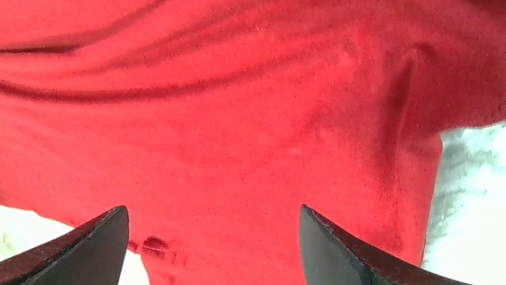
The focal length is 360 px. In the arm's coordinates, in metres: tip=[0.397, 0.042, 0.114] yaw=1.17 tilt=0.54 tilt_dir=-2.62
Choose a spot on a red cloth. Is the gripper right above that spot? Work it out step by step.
Red cloth: at (212, 94)
Where the gripper would land: (286, 123)
Offset right in the image ≈ -0.052 m
Offset up in the image ≈ 0.012 m
Image right, in the arm's axes = (cos(yaw), sin(yaw)) = (cos(1.17), sin(1.17)) = (0.390, 0.921)
Image up, in the arm's axes = (-sin(yaw), cos(yaw)) = (-0.921, 0.390)
Move = offset right · image right + offset up · image up = -0.052 · (0.390, 0.921) + 0.012 · (-0.921, 0.390) = (-0.031, -0.043) m
Goal = tip + move = (0.397, 0.042) + (-0.031, -0.043) = (0.366, -0.001) m
Distance to move = √((-0.031)² + (-0.043)²) = 0.053 m
Lined up (within 0.02 m)? 0.053 ≥ 0.02, so no
